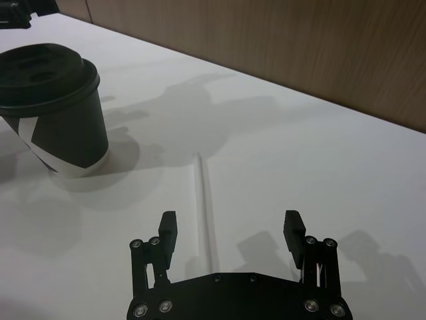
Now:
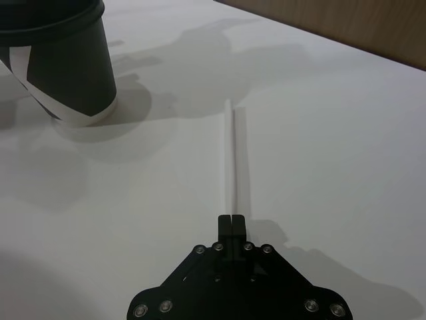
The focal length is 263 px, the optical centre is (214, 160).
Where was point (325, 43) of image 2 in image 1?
[292, 94]
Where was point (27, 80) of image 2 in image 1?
[31, 141]
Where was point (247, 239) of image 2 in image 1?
hidden
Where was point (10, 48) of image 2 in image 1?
[20, 119]
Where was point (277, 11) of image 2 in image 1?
[250, 67]
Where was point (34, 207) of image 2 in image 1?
[32, 254]
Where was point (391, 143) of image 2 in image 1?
[350, 182]
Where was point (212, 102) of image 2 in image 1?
[194, 151]
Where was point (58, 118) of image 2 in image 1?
[56, 171]
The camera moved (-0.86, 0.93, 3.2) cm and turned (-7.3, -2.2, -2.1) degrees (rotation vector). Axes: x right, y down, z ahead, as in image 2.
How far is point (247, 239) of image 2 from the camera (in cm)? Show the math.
Same point in image 1: hidden, so can't triangulate
Depth by eye ~ 17.5 cm
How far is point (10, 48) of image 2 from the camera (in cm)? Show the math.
Same point in image 1: (20, 119)
Lens distortion: small
Corrected for the turn = (20, 119) rotated by (7.3, 2.2, 2.1) degrees = (32, 78)
Disparity in y = 78 - 48 = 30 px
Pixels from centre = 78 - 160 = -82 px
Depth = (focal length * move down - pixels from centre * move ahead) / disparity = (263 * 0.93 - (-82) * 3.2) / 30 = (244.59 - (-262.4)) / 30 = 506.99 / 30 = 16.9 cm
